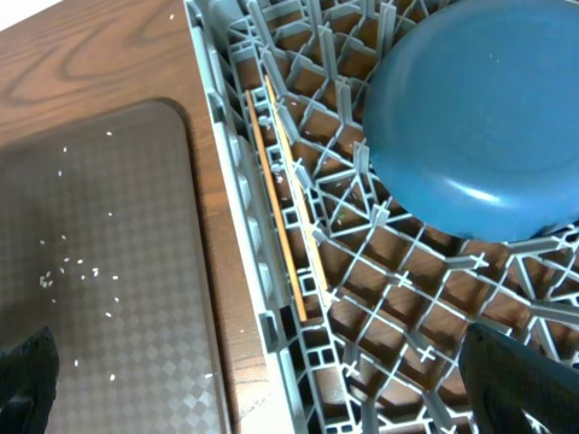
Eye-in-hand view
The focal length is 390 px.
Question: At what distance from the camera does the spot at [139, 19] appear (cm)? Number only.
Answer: 47.0

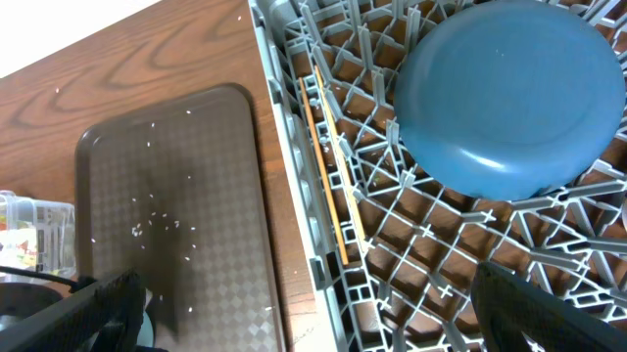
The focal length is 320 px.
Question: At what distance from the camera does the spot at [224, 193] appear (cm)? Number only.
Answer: 43.4

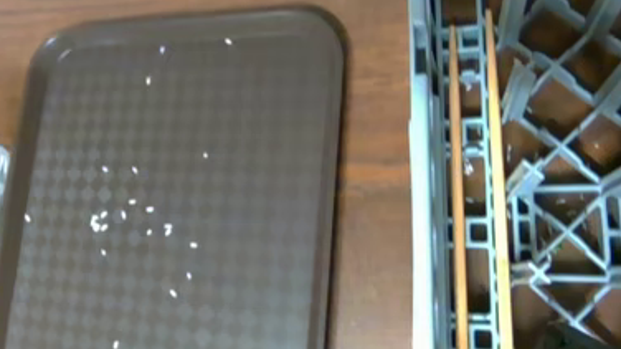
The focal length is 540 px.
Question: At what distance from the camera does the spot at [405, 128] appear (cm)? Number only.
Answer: 39.7

